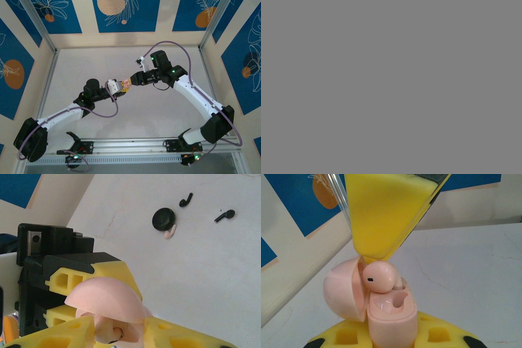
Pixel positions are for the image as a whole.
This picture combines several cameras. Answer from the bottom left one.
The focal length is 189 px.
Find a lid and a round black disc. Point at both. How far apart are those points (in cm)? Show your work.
Lid: pixel (103, 298), depth ≈ 9.0 cm
Round black disc: pixel (162, 218), depth ≈ 38.3 cm
Difference in the image plane ≈ 14.0 cm
Depth difference = 38.3 − 9.0 = 29.3 cm
Straight-line distance = √(difference in the image plane² + depth difference²) = √(14.0² + 29.3²) = 32.5 cm
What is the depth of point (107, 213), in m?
0.536
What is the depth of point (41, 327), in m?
0.145
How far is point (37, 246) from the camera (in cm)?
16.2
